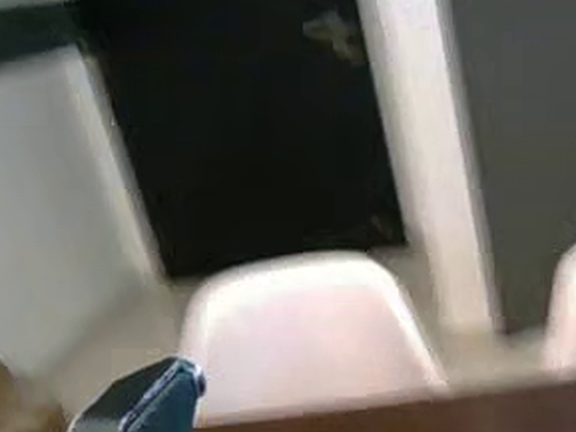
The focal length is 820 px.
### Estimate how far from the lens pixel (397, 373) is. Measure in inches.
35.8 in.

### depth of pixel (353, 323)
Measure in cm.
93.7 cm.

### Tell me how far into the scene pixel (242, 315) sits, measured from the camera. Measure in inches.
38.5 in.

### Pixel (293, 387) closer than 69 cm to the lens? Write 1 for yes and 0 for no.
0

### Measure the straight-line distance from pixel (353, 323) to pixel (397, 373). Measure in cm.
7.7 cm.

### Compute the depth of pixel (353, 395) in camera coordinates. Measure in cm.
91.7 cm.

